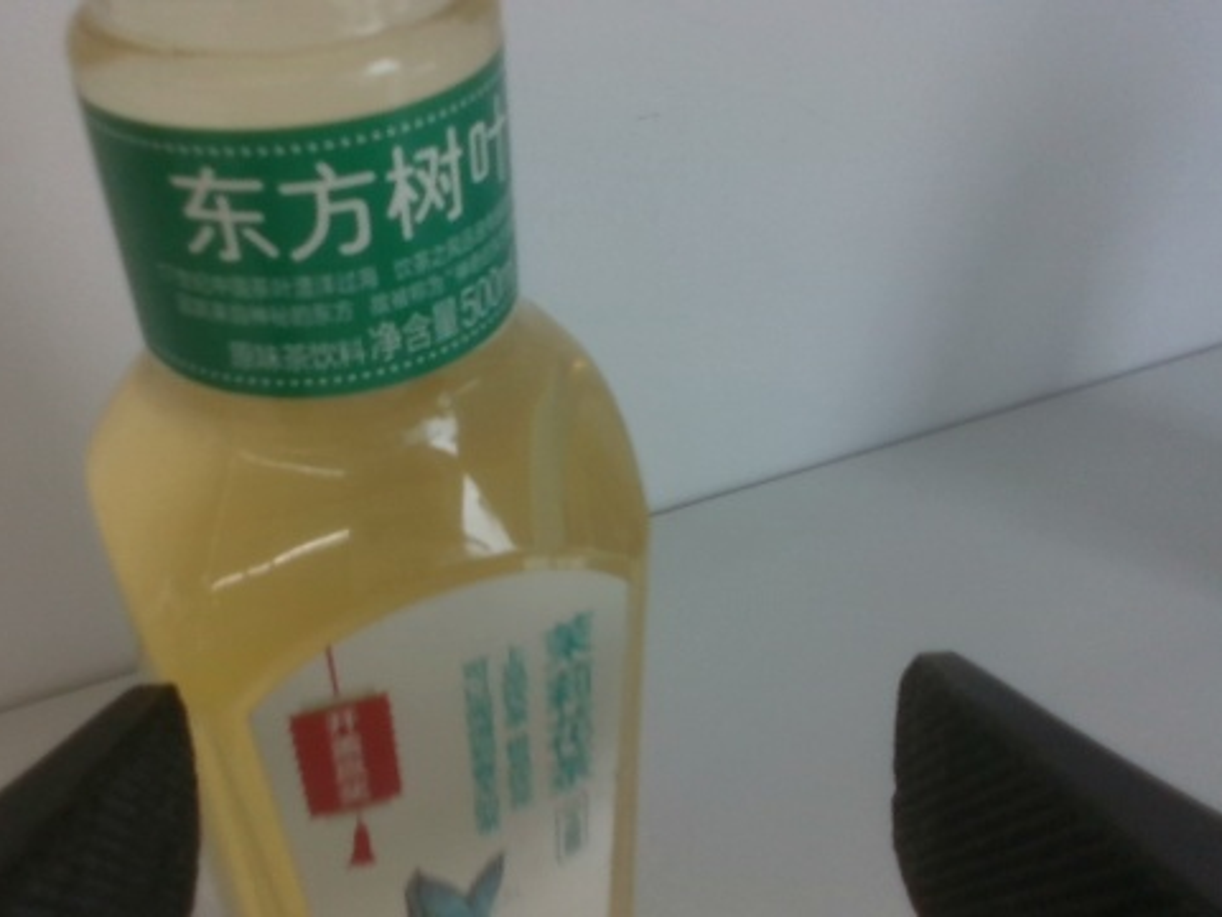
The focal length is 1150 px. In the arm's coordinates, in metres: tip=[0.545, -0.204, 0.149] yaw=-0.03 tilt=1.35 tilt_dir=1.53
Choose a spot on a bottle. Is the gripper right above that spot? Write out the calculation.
Bottle: at (370, 538)
Where the gripper would land: below the picture
Error right in the picture ≈ -0.037 m
Error up in the picture ≈ 0.121 m
Picture right, in the arm's axes = (cos(yaw), sin(yaw)) = (cos(-0.03), sin(-0.03)) = (1.000, -0.030)
Picture up, in the arm's axes = (-sin(yaw), cos(yaw)) = (0.030, 1.000)
Move = error right * picture right + error up * picture up = -0.037 * (1.000, -0.030) + 0.121 * (0.030, 1.000) = (-0.033, 0.122) m
Target = tip + move = (0.545, -0.204) + (-0.033, 0.122) = (0.512, -0.082) m
Distance to move = sqrt((-0.033)^2 + 0.122^2) = 0.126 m
Lined up (within 0.02 m)? 0.126 >= 0.02, so no
